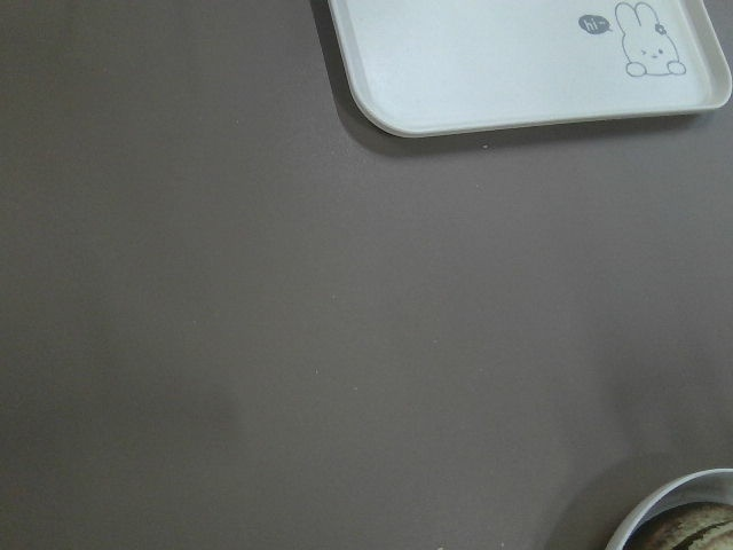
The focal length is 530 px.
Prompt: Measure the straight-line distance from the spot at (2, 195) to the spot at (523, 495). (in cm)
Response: approximately 30 cm

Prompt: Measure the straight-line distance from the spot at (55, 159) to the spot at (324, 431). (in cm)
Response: approximately 18 cm

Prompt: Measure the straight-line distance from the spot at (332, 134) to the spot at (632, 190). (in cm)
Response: approximately 21 cm

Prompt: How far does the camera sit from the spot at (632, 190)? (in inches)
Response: approximately 14 in

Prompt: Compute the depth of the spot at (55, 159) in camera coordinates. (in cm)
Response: approximately 25 cm

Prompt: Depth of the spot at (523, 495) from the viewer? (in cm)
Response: approximately 28 cm

